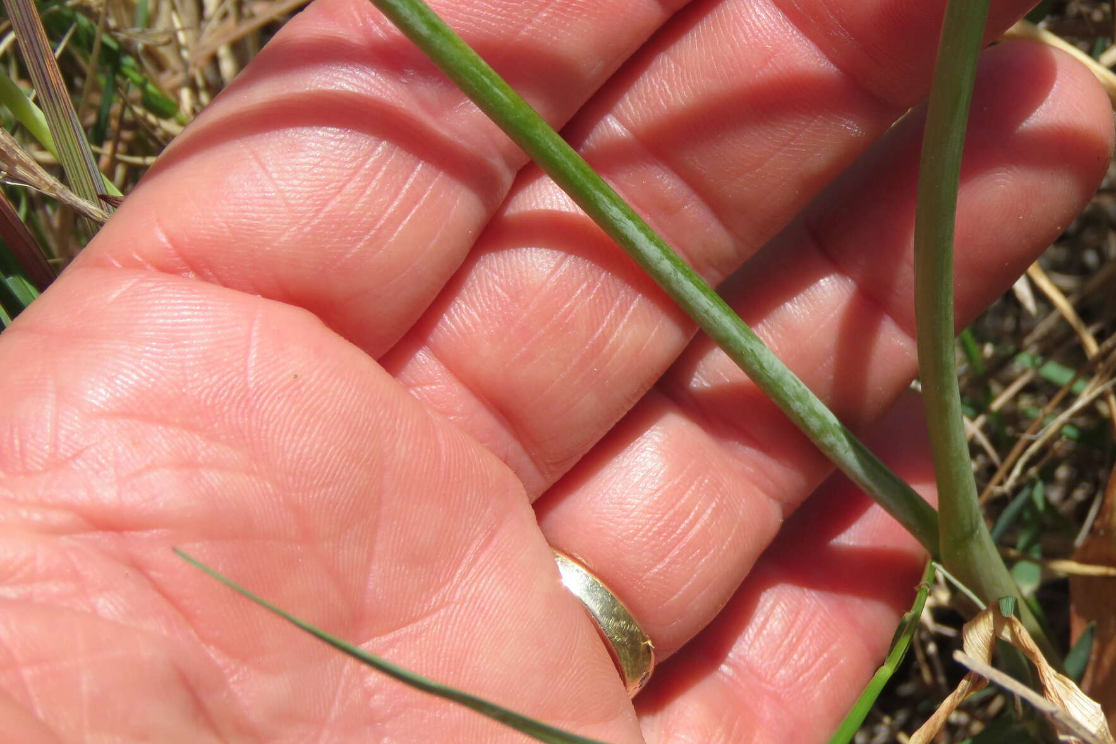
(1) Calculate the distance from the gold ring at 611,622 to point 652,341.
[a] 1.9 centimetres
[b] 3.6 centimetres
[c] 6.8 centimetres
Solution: b
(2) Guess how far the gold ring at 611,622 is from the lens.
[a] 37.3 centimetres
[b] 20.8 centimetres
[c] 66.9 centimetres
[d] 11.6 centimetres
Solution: b
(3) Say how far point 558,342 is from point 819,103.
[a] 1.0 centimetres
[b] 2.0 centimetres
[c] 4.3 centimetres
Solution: c
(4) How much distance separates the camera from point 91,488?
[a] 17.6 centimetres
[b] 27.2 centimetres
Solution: a
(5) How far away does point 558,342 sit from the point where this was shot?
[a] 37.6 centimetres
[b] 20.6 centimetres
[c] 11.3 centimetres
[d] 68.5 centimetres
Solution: b
